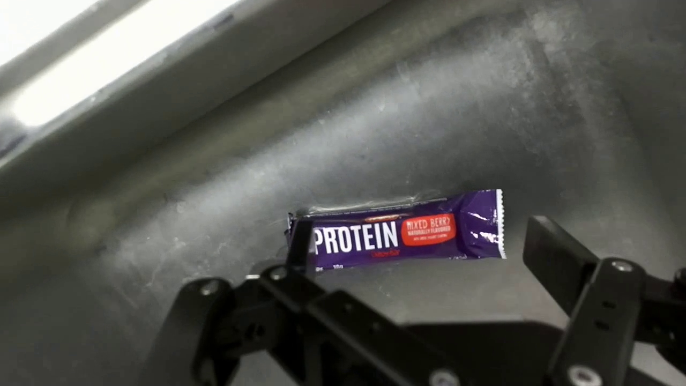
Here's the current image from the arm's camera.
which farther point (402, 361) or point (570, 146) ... point (570, 146)
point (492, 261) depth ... 27.5 centimetres
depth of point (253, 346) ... 10.5 centimetres
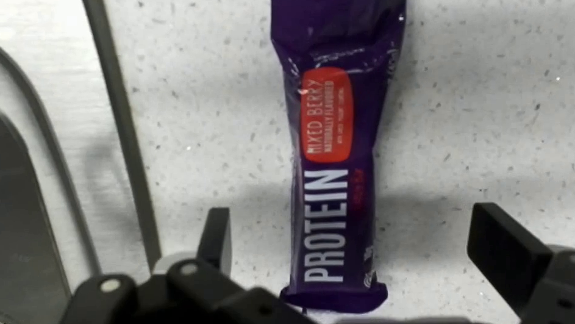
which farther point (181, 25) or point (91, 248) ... point (91, 248)
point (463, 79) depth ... 18.2 centimetres
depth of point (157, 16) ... 16.8 centimetres
